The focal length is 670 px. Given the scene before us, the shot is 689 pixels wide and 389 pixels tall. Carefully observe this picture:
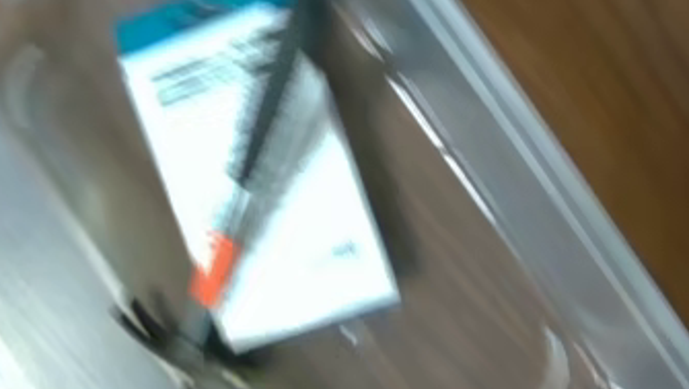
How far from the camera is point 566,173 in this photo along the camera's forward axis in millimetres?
308

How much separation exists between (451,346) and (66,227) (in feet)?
0.620

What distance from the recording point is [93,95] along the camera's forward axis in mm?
309

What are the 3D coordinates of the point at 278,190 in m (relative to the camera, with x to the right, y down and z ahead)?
(-0.028, -0.002, 0.277)

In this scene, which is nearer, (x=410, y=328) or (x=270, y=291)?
(x=270, y=291)

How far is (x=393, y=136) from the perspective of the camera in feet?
1.012

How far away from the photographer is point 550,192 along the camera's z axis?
1.010ft

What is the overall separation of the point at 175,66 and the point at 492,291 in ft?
0.561

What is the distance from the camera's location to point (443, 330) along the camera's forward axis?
30.7 centimetres

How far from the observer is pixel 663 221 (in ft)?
1.009

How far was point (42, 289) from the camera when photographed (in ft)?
1.010

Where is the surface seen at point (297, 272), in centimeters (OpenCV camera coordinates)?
(-2.0, 3.3, 27.7)

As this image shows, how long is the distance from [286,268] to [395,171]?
70 mm

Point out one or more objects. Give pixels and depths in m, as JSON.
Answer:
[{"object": "tub", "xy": [607, 338], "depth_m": 0.307}]

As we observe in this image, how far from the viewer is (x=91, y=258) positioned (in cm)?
30.8

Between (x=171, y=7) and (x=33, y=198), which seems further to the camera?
(x=33, y=198)

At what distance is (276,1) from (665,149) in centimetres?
18.2
